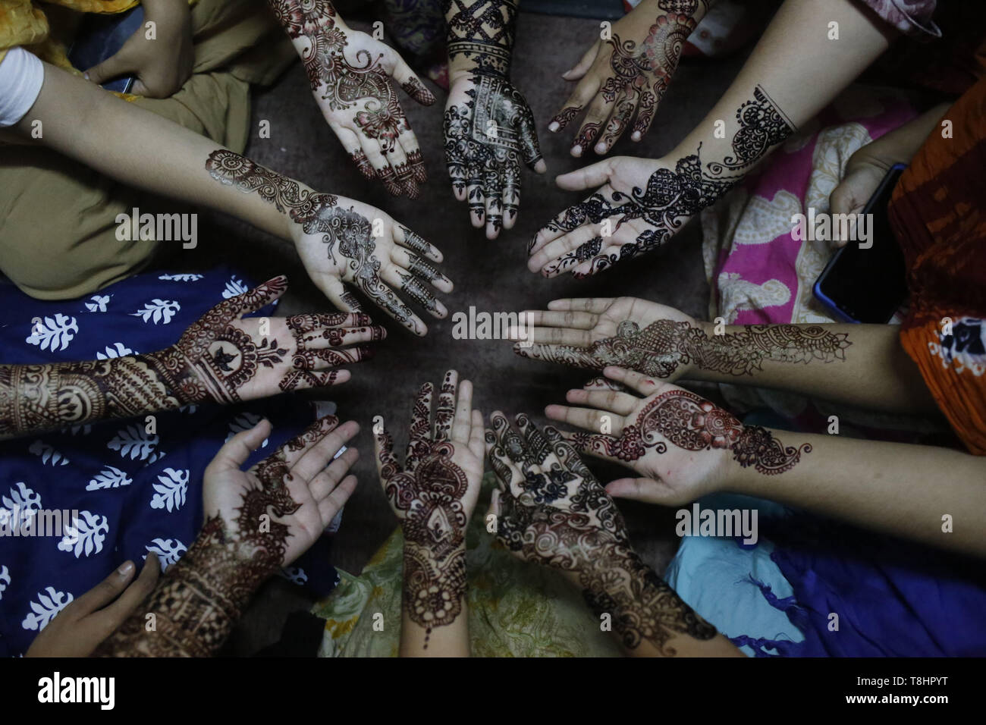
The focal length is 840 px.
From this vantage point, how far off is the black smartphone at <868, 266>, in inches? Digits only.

29.2

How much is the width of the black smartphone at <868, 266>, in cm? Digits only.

6.7

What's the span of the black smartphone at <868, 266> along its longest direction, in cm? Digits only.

14.5

